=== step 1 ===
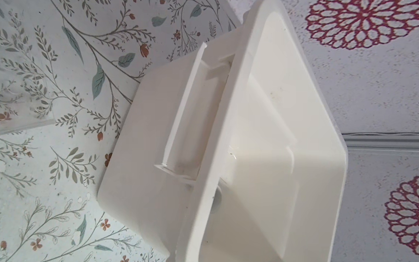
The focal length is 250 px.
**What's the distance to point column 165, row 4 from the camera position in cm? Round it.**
38 centimetres

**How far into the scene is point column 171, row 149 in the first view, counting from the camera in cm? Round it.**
17 centimetres

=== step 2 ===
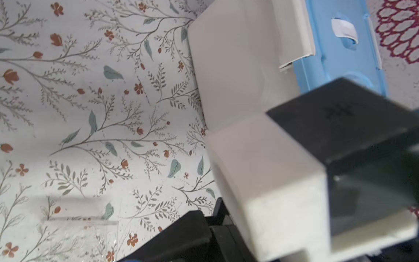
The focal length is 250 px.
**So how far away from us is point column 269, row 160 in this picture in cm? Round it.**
7 centimetres

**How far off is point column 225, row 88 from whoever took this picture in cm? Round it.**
42 centimetres

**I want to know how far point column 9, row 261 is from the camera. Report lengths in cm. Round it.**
19 centimetres

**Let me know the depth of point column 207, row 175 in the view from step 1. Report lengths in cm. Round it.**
17 centimetres

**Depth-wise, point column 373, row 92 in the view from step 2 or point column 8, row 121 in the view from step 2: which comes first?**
point column 373, row 92 in the view from step 2

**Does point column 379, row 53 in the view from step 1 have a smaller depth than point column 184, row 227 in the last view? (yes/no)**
no

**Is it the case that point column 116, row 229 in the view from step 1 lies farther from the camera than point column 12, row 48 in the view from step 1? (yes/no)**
yes

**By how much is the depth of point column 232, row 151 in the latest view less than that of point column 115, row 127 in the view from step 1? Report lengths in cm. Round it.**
22 centimetres

